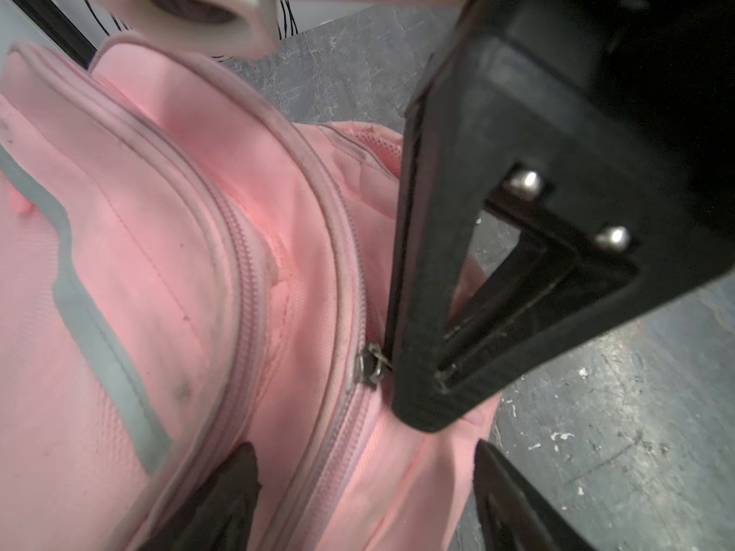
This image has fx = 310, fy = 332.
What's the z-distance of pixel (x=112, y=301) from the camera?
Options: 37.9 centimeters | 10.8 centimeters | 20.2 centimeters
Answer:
10.8 centimeters
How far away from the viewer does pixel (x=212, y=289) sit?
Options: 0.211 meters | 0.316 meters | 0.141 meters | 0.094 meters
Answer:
0.094 meters
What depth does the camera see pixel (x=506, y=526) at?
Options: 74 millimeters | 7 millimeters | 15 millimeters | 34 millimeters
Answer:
74 millimeters
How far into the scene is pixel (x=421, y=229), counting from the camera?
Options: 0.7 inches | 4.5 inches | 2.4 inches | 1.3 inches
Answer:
2.4 inches
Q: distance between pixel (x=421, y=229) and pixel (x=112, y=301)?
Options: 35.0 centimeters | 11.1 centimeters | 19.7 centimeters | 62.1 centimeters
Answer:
11.1 centimeters
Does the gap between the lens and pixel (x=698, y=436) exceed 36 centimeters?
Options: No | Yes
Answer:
No
